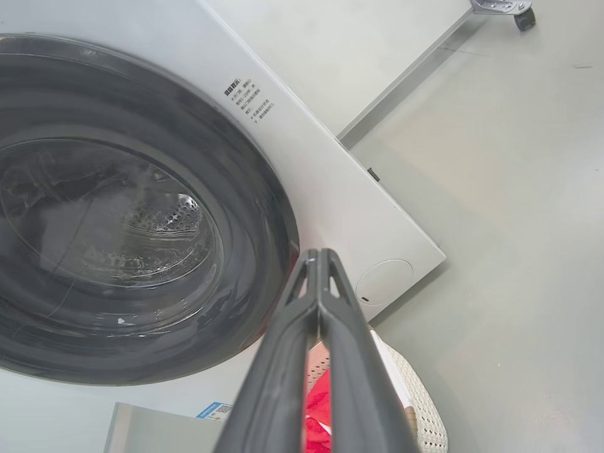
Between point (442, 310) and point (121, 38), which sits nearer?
point (121, 38)

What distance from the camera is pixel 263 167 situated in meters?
0.373

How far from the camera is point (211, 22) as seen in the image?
0.322 metres

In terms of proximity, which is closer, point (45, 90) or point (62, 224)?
point (45, 90)

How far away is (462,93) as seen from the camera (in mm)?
813

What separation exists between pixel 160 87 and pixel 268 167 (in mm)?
129

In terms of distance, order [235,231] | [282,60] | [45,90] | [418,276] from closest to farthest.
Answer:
1. [45,90]
2. [235,231]
3. [418,276]
4. [282,60]

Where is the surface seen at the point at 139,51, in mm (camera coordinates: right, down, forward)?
(-157, -169, 323)

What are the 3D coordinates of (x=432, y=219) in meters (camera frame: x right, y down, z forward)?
(0.288, -0.015, 0.659)

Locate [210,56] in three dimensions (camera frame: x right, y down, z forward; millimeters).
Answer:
(-92, -173, 336)

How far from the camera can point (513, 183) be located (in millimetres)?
548

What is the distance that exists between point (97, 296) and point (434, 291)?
57.0 centimetres

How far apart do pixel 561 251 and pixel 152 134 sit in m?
0.569

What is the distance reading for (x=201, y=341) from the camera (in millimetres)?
494

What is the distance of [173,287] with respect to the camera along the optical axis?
49.6 centimetres

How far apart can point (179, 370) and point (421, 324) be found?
1.412 feet

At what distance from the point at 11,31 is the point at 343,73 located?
77.8 cm

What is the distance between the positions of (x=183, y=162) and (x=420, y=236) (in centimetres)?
37.6

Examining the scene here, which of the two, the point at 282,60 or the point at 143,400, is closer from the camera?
the point at 143,400

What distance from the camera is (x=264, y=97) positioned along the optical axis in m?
0.364

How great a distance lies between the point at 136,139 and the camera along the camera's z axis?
0.354 meters

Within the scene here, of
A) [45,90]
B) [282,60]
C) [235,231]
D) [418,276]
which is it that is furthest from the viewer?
[282,60]

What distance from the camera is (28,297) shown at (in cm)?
45.1
